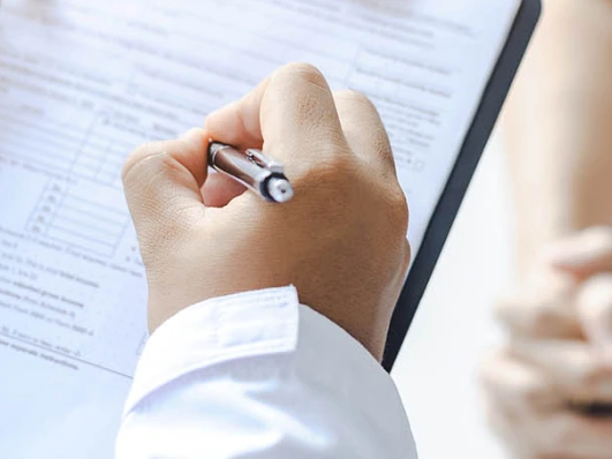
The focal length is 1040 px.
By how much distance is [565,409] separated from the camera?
63cm

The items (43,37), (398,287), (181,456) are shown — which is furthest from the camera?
(43,37)

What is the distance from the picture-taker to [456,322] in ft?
2.03

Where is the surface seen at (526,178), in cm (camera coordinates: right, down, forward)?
(15, -3, 70)

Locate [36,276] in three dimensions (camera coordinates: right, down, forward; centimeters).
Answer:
(-12, 2, 50)

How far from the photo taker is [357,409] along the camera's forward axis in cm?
41

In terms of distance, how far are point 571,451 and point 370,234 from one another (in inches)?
8.8

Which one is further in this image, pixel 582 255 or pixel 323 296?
pixel 582 255

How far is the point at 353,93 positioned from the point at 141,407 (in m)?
0.17

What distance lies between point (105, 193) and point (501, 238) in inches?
10.6

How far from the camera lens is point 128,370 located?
48 centimetres

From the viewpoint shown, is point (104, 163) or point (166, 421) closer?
point (166, 421)

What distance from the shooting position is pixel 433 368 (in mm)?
603

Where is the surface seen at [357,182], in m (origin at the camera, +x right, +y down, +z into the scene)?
(0.02, -0.02, 0.43)

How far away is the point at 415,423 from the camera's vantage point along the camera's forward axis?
1.93ft

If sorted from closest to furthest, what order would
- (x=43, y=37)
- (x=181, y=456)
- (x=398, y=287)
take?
(x=181, y=456), (x=398, y=287), (x=43, y=37)

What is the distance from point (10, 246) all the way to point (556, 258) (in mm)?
325

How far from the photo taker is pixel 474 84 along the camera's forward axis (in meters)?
0.50

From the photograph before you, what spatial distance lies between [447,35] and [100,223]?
192 mm

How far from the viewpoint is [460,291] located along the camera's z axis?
632mm

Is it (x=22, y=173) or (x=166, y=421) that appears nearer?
(x=166, y=421)

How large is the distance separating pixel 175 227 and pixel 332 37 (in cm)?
15

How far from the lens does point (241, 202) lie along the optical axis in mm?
420
